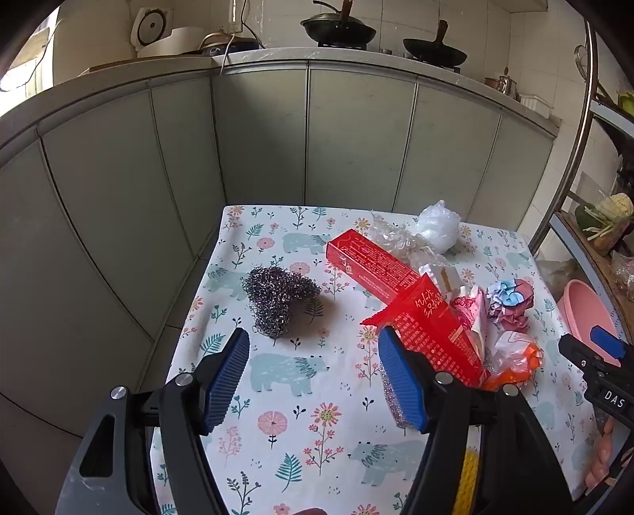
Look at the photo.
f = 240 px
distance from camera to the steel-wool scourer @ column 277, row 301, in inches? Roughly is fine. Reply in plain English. In this image, the depth of the steel-wool scourer @ column 277, row 301 is roughly 8 inches.
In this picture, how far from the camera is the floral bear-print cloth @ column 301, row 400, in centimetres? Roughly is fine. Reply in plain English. The distance between the lens and the floral bear-print cloth @ column 301, row 400 is 18 centimetres.
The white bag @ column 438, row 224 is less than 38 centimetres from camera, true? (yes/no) yes
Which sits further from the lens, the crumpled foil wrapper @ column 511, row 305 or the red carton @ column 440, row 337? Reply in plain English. Ranking the red carton @ column 440, row 337 and the crumpled foil wrapper @ column 511, row 305 by depth, the farther comes out as the crumpled foil wrapper.
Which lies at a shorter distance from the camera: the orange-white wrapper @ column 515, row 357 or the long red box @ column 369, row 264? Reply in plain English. Depth-wise, of the orange-white wrapper @ column 515, row 357 and the long red box @ column 369, row 264, the nearer is the orange-white wrapper.
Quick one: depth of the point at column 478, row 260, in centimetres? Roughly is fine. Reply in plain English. From the viewpoint of this photo, the point at column 478, row 260 is 30 centimetres away.
